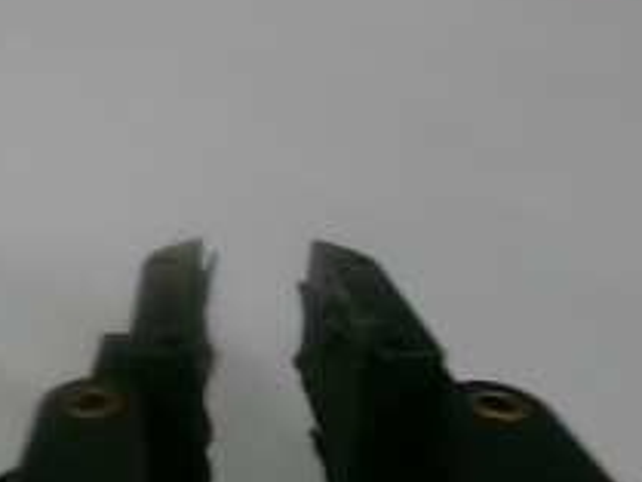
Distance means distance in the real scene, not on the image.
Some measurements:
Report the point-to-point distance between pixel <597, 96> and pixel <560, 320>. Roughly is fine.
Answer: 108 millimetres
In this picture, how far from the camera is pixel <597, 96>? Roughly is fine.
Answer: 272 millimetres
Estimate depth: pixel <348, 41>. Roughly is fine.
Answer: 264 millimetres
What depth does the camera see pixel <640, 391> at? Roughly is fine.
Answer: 195 millimetres
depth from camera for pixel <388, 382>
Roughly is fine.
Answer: 76 millimetres
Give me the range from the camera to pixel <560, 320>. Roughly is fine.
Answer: 203 millimetres
